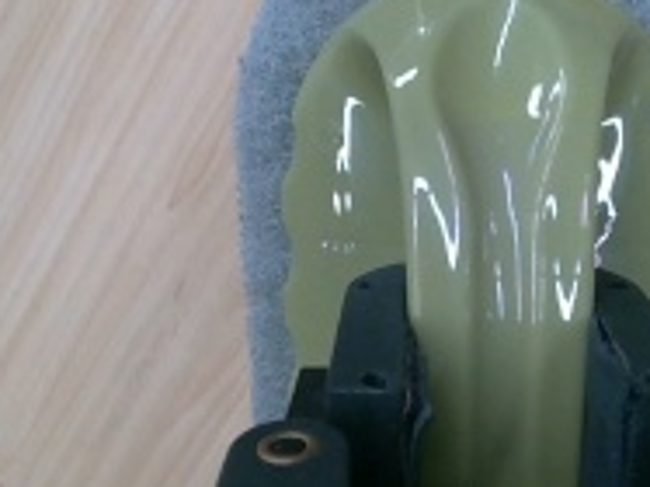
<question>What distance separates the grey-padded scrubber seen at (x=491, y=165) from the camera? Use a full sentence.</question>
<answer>From the lens, the grey-padded scrubber seen at (x=491, y=165) is about 9 centimeters away.</answer>
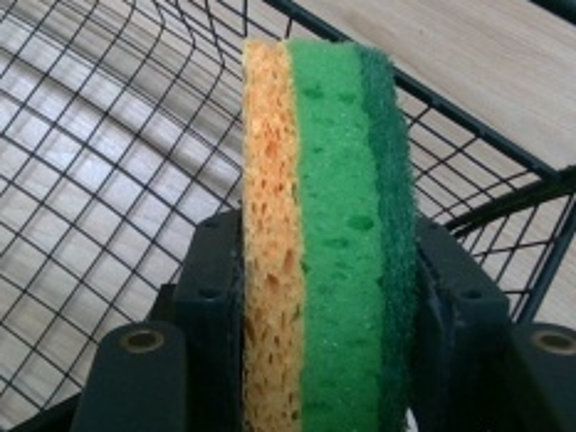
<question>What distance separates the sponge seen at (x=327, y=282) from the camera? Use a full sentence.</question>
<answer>From the lens, the sponge seen at (x=327, y=282) is about 7 centimeters away.</answer>
